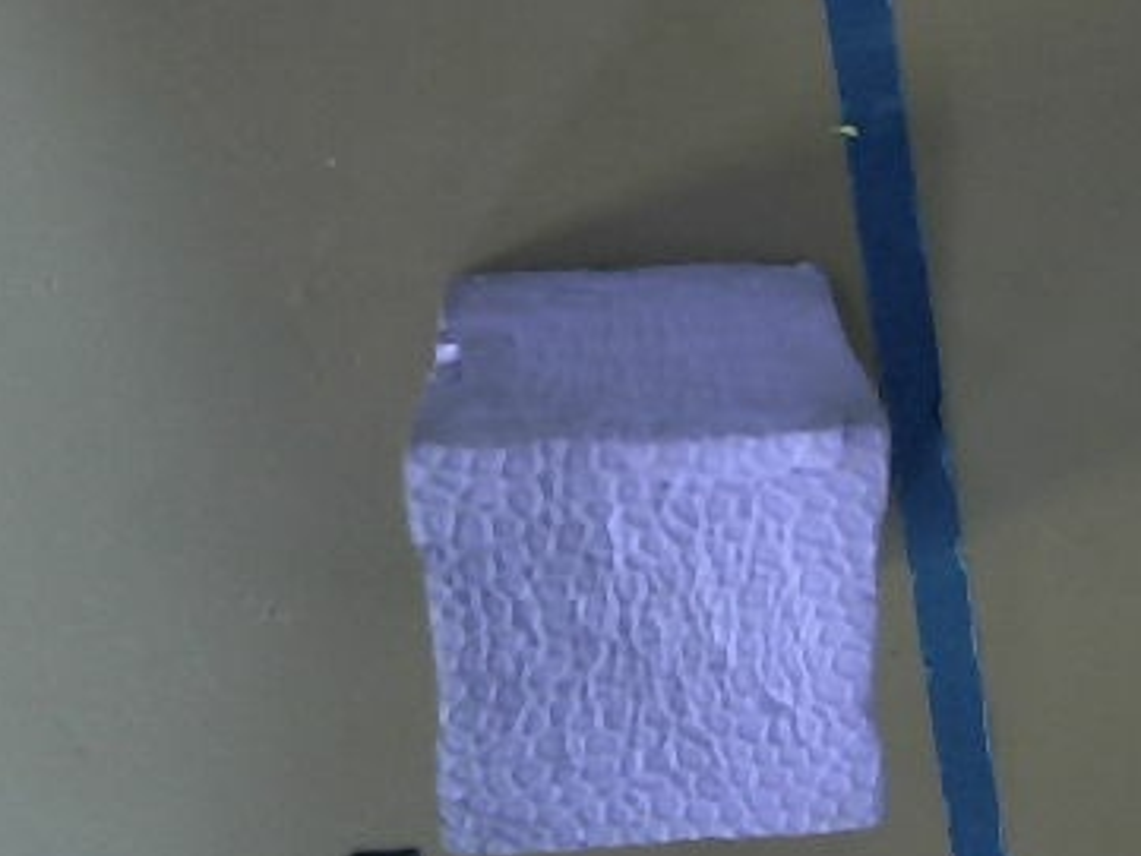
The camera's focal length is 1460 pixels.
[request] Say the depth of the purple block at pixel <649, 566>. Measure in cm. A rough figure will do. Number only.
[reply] 18
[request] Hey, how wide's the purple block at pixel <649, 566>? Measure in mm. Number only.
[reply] 55
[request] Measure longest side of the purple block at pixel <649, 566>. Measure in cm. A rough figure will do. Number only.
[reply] 8
